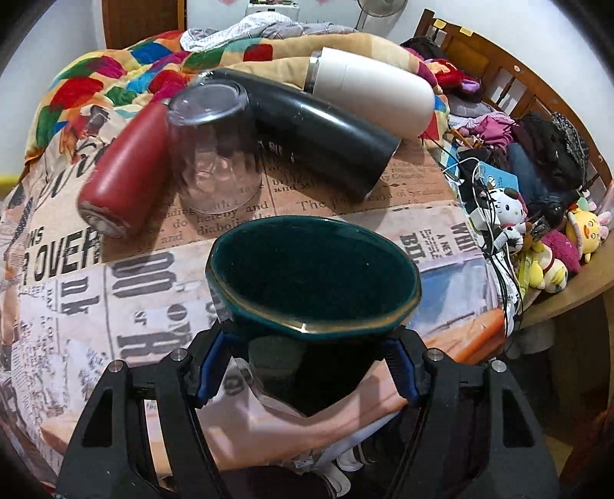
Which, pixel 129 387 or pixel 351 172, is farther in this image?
pixel 351 172

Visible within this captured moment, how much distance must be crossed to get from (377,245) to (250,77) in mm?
185

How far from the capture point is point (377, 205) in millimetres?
201

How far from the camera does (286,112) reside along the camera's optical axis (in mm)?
157

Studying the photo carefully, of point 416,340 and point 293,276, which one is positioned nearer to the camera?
point 416,340

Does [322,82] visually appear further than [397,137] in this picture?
Yes

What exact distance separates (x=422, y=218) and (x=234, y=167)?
17.0 cm

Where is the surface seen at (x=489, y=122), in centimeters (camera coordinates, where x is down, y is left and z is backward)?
(-50.3, -73.1, -63.7)

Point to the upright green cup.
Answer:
[313,280]

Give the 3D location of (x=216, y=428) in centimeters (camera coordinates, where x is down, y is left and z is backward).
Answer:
(11.6, 5.9, -11.0)

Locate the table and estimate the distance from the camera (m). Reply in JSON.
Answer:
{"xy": [161, 291], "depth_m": 0.141}

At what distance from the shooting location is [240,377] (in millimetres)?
128

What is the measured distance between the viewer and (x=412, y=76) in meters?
0.186

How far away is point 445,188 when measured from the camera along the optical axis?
232mm

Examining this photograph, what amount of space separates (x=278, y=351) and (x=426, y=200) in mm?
215

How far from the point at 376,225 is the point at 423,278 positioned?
60 millimetres

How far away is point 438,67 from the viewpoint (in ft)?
2.138

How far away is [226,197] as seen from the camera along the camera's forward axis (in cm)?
16.3

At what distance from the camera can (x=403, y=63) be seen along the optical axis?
0.459 meters
